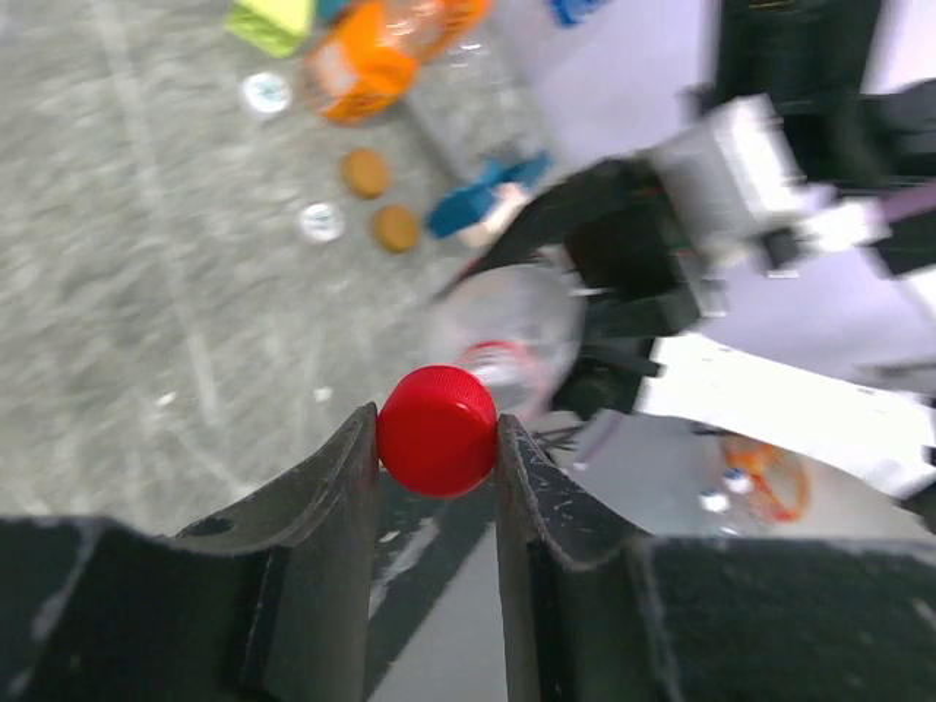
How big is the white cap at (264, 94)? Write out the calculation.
True size ≈ 3.0 cm
Edges: (255, 75), (275, 114)
Size in the image = sqrt((275 - 255)^2 + (114 - 75)^2) = 44 px
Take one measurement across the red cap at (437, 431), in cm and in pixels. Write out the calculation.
True size ≈ 3.3 cm
Edges: (437, 366), (437, 496)
Size in the image = 496 - 366 = 130 px
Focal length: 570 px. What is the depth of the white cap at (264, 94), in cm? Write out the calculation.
Distance from the camera = focal length * true size / size in the image = 570 * 3.0 / 44 = 38.9 cm
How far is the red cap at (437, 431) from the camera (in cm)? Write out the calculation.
Distance from the camera = focal length * true size / size in the image = 570 * 3.3 / 130 = 14.5 cm
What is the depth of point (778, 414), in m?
0.414
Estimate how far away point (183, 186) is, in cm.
37.2
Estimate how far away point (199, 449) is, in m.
0.356
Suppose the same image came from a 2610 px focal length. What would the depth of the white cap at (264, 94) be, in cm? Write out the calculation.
Distance from the camera = focal length * true size / size in the image = 2610 * 3.0 / 44 = 178.0 cm
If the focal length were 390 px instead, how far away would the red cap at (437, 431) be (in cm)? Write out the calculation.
Distance from the camera = focal length * true size / size in the image = 390 * 3.3 / 130 = 9.9 cm
